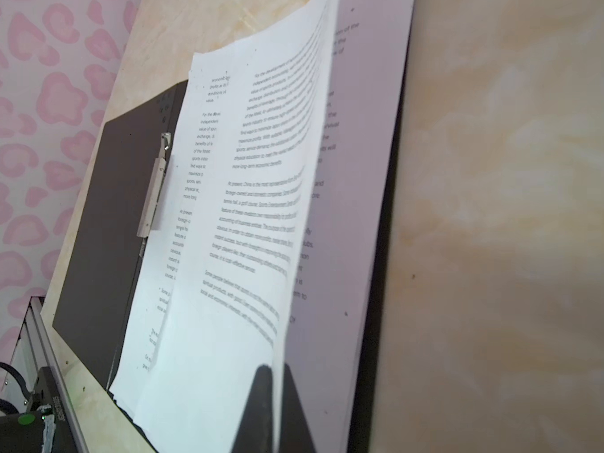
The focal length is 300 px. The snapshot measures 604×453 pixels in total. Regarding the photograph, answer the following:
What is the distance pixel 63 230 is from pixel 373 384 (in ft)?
2.144

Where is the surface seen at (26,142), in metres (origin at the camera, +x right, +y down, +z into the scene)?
(-0.495, -0.141, 0.479)

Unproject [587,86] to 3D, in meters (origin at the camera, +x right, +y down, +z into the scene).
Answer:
(0.099, -0.047, 0.114)

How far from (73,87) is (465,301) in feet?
2.265

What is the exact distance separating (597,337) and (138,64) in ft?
1.790

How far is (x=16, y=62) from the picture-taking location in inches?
17.68

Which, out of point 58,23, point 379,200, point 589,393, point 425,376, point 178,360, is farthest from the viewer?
point 58,23

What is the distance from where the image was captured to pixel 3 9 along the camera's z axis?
1.391 ft

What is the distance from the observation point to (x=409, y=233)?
0.140 m

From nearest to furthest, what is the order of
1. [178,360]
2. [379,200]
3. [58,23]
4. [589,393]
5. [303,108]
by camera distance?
1. [589,393]
2. [379,200]
3. [303,108]
4. [178,360]
5. [58,23]

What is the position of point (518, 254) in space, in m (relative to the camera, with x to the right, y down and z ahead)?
(0.076, 0.009, 0.116)

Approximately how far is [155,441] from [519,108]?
281 mm

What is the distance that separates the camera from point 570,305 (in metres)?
0.106

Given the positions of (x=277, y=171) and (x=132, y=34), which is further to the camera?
(x=132, y=34)

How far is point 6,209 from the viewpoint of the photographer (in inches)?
18.74

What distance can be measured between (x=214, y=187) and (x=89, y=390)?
0.836 ft

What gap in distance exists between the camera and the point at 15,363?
49.3 centimetres

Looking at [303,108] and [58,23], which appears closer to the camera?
[303,108]

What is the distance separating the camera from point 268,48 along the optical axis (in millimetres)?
229

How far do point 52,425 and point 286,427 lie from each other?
394 millimetres

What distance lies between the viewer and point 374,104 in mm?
159

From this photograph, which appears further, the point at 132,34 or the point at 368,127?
the point at 132,34

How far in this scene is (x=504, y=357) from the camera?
0.371 ft
